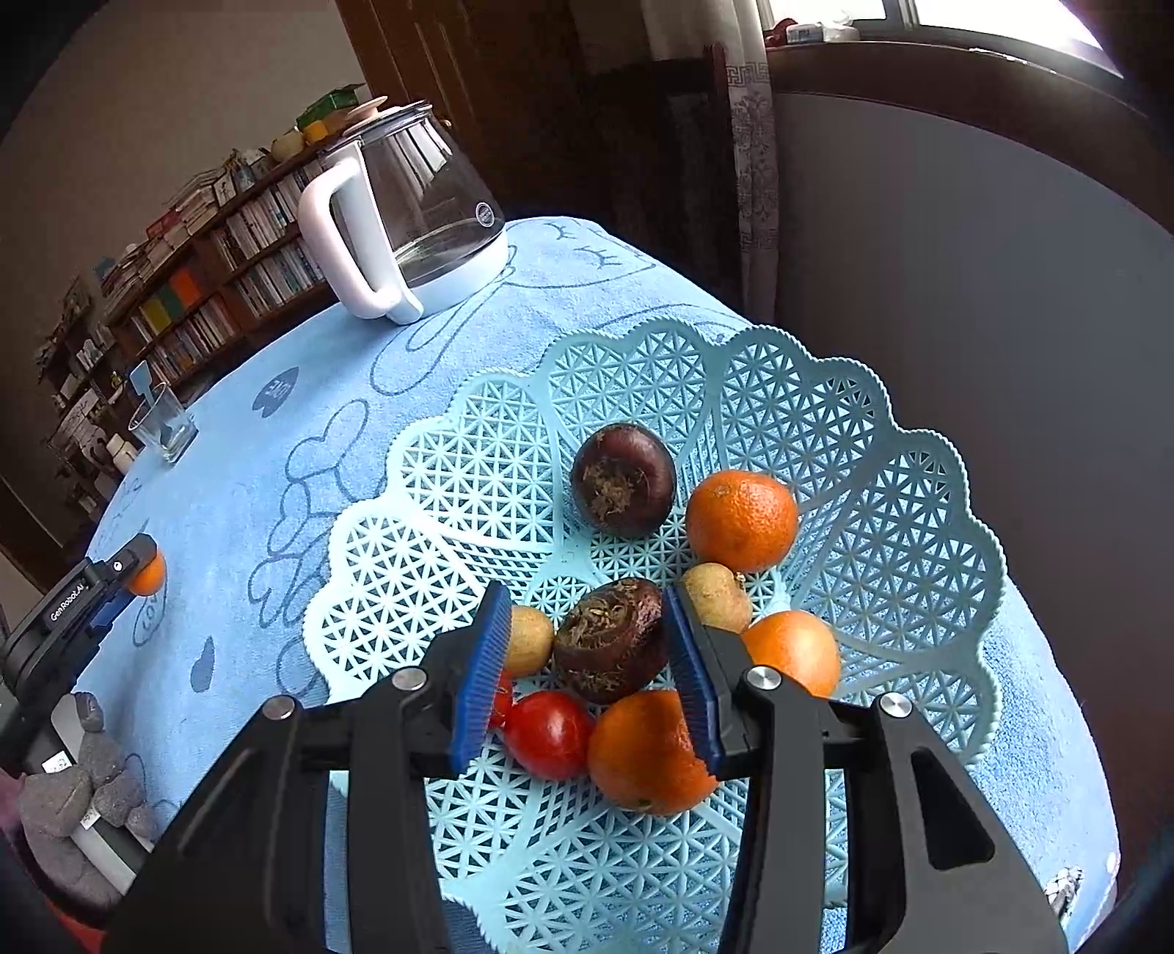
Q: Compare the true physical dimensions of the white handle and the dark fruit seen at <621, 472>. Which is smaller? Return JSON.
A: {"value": "dark fruit"}
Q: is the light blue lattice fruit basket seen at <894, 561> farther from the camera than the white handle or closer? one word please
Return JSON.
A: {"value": "closer"}
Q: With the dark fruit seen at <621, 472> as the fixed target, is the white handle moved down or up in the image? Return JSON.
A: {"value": "down"}
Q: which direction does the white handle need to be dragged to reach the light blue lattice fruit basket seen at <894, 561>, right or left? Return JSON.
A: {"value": "right"}
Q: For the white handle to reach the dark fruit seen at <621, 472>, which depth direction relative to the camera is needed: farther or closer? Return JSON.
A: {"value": "closer"}
